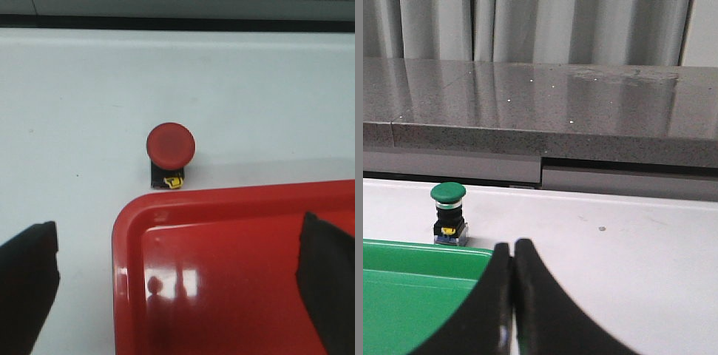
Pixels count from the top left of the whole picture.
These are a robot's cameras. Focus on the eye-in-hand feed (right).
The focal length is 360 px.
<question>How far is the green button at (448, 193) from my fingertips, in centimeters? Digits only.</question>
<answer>28.3</answer>
